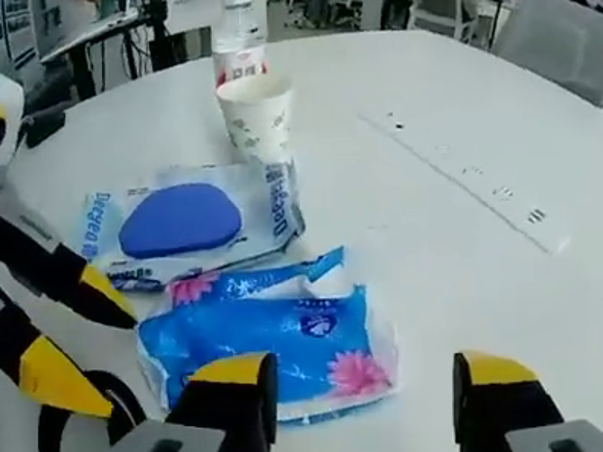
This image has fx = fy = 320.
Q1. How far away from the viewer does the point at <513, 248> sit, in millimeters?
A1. 239 mm.

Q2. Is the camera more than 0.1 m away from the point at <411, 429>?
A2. Yep.

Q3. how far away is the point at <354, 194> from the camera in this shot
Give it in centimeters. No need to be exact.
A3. 30 cm.

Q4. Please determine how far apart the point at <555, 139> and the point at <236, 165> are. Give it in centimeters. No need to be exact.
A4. 46 cm.

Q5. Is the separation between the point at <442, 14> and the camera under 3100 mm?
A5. Yep.

